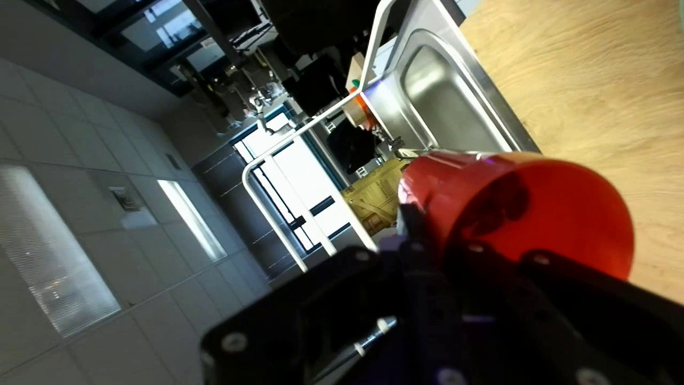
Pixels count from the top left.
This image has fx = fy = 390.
Prompt: How far is the spot at (x=608, y=222) from where the picture was taken? (Unit: cm) No need to be exact.
Response: 15

Prompt: Does this frame include the cup?
Response: Yes

